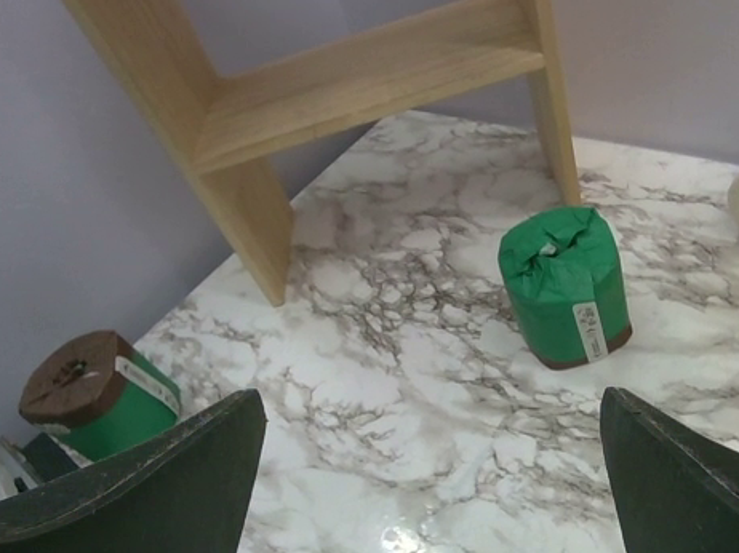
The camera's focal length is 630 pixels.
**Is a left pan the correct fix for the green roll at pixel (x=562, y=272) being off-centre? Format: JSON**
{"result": "no"}

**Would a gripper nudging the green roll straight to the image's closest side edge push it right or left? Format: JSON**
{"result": "right"}

